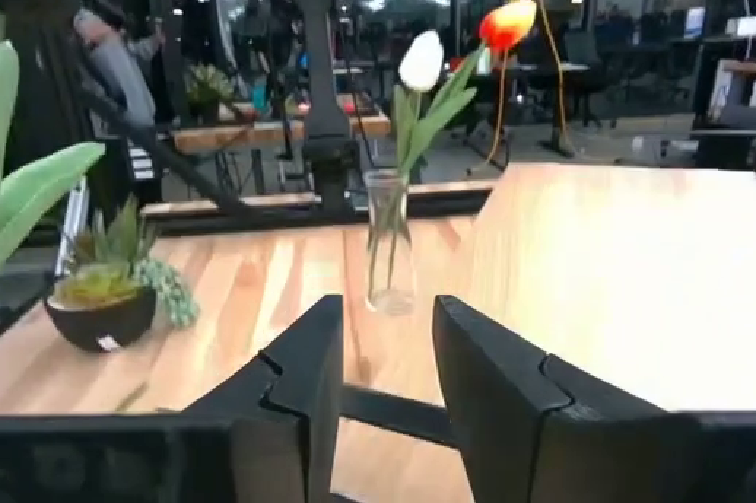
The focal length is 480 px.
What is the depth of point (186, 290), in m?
0.52
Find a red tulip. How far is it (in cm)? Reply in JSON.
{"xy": [507, 24], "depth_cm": 38.0}
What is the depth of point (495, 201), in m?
0.36
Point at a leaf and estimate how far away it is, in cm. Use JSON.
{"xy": [435, 120], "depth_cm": 41.4}
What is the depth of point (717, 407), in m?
0.16
